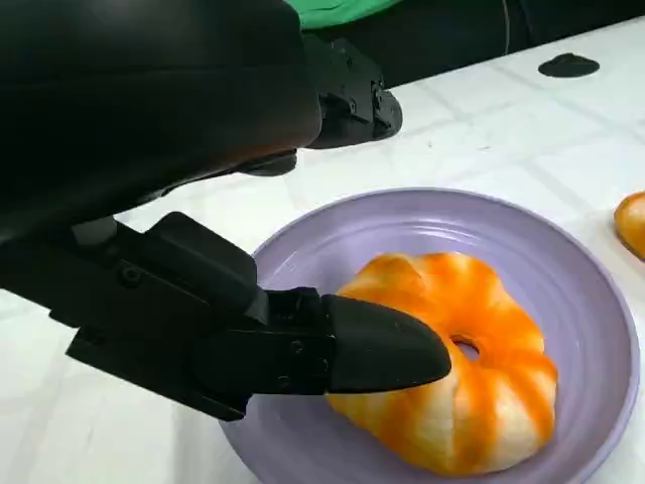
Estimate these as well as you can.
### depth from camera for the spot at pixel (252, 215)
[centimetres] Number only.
32.9

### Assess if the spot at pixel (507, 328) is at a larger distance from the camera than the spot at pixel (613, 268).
No

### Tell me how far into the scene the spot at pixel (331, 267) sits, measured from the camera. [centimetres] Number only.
25.0

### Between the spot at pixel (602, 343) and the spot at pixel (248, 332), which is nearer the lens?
spot at pixel (248, 332)

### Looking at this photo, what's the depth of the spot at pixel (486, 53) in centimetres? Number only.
47.6

